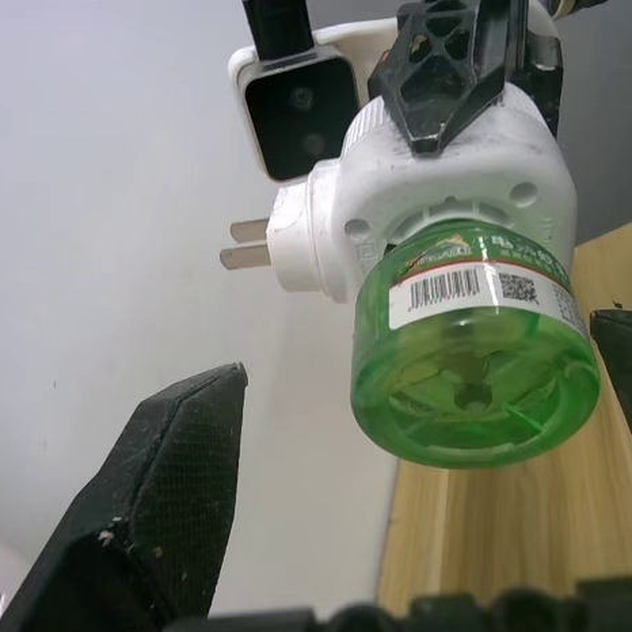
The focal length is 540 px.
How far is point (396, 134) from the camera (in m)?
0.114
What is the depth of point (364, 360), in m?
0.098
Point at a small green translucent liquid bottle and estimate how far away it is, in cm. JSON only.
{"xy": [476, 372], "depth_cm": 9.7}
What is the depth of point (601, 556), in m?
0.295
